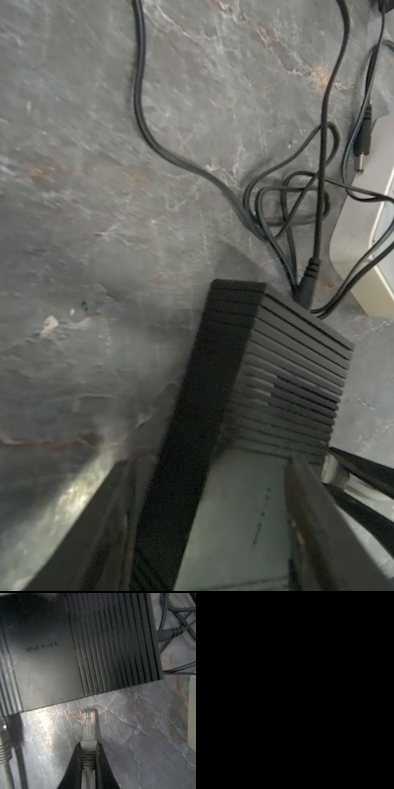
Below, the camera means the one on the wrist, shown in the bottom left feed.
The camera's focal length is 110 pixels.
> Determine whether point x=84, y=738 is positioned farther from the camera than the switch at x=39, y=660. Reply YES or NO.
YES
> What's the depth to the plug at x=88, y=722? Roughly is fine. Say it as you would aloud.
Nine centimetres
> closer one? point x=4, y=612 / point x=118, y=715
Point x=4, y=612
